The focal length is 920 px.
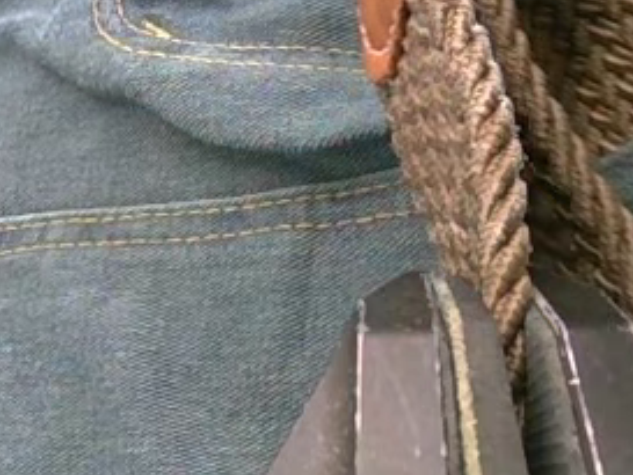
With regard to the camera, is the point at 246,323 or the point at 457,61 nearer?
the point at 457,61

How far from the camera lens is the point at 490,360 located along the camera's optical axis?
73mm

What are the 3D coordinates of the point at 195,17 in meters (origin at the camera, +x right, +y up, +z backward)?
(-0.027, 0.050, -0.218)

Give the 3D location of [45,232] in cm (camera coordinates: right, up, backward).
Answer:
(-6.4, 0.1, -22.5)

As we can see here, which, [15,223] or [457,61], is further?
[15,223]

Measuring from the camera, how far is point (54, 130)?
23.4cm

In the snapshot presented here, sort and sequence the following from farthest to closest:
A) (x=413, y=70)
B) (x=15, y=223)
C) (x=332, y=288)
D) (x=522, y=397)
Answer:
(x=15, y=223) → (x=332, y=288) → (x=413, y=70) → (x=522, y=397)

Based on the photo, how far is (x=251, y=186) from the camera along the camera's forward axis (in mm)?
201

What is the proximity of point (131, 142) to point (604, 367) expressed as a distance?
169 mm

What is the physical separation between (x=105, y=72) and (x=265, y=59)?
0.043 meters

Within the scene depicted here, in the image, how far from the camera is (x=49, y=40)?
236 millimetres

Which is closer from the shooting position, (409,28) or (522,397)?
(522,397)

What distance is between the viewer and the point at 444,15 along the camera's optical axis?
0.308 feet

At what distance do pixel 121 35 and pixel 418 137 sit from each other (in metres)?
0.138

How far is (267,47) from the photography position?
204 millimetres

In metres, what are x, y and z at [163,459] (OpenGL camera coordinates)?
(-0.032, -0.048, -0.197)

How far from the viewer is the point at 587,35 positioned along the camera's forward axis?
0.111m

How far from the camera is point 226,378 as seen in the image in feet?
0.639

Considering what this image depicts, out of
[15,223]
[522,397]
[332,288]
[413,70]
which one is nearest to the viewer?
[522,397]

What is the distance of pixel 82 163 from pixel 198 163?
1.33 inches

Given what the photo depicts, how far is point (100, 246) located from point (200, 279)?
29 millimetres

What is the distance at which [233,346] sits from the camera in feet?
0.642
